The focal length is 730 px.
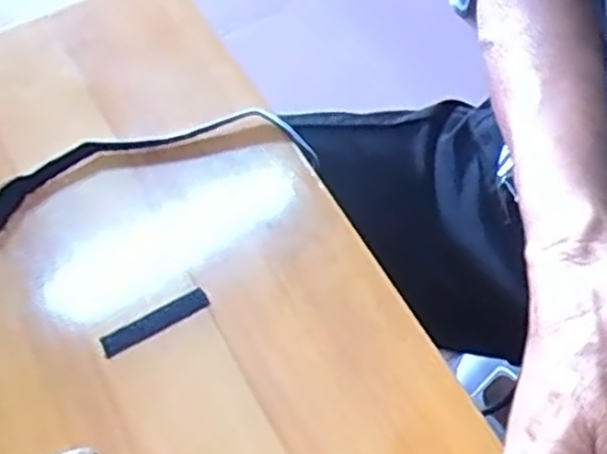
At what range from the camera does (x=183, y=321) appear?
0.34m

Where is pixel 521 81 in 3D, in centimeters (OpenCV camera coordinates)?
(8.8, -5.9, 28.9)

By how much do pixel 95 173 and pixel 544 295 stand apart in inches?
9.94

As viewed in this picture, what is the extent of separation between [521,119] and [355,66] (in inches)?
61.36

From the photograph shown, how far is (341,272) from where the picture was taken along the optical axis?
13.41 inches

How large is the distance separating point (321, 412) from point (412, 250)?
0.19 m

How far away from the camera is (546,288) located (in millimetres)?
222

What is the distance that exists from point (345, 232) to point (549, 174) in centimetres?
11.8

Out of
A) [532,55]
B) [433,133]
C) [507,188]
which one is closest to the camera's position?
[532,55]

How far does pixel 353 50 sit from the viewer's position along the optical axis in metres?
1.78

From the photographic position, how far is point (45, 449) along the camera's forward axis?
31.5 centimetres

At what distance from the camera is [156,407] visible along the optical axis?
32.4 centimetres

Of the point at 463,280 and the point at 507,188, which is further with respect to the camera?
the point at 463,280

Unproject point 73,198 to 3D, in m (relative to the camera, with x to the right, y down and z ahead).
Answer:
(-0.110, -0.014, 0.390)

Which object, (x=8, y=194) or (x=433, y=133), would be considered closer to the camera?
(x=8, y=194)

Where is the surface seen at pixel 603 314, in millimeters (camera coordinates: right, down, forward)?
(86, 25, 200)

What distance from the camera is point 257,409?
1.047 ft

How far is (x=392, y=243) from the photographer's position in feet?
1.54

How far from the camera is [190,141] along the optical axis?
15.16 inches

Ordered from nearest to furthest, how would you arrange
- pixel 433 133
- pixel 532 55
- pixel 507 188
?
pixel 532 55
pixel 507 188
pixel 433 133

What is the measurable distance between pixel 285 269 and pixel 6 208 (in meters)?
0.13

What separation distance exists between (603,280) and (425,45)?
1.75 metres

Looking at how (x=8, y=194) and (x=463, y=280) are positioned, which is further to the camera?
(x=463, y=280)
